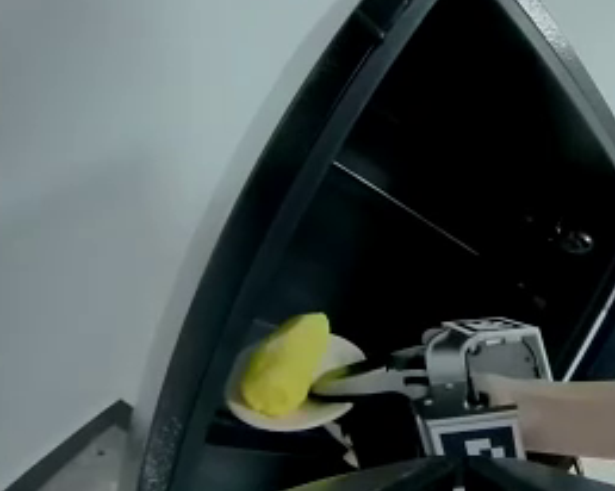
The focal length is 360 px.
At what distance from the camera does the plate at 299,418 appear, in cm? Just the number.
29.7
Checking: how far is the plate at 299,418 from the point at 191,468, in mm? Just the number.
98
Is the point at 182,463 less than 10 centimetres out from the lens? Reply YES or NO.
NO
